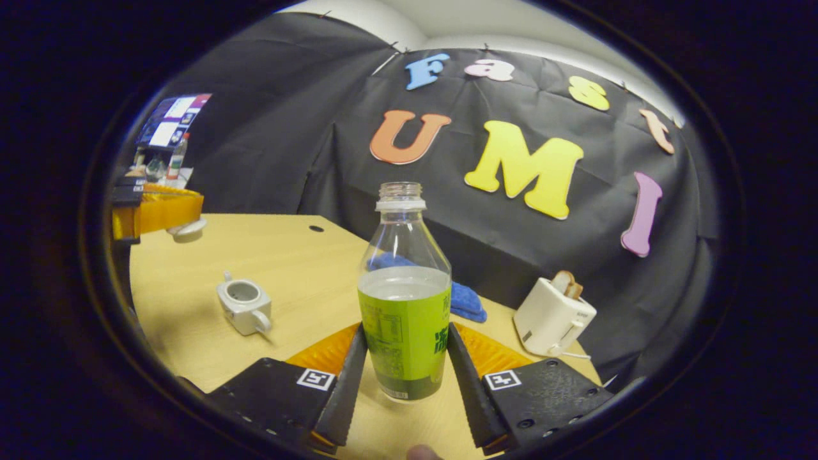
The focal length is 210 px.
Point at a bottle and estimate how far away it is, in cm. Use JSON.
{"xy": [404, 282], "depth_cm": 10.5}
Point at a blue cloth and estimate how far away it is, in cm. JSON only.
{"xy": [467, 307], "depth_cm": 45.8}
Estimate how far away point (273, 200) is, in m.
0.87
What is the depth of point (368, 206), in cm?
80.2
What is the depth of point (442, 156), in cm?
69.4
